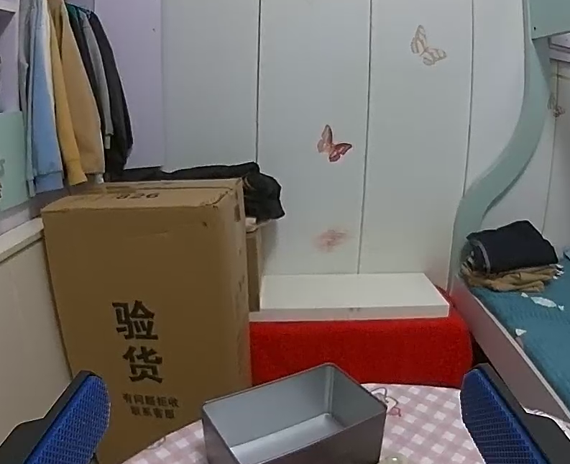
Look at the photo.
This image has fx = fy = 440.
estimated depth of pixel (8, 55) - 0.94m
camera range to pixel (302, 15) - 1.47m
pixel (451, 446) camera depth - 0.39m
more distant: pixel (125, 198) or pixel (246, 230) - pixel (246, 230)
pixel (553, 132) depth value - 1.55m
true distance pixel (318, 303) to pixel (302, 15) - 1.02m
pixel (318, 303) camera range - 1.46m
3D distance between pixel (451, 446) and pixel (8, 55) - 1.25m
